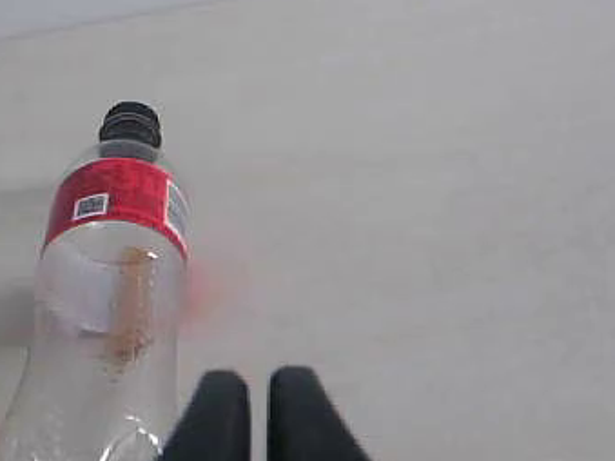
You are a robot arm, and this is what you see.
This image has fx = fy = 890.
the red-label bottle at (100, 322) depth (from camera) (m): 0.36
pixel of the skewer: not in this picture
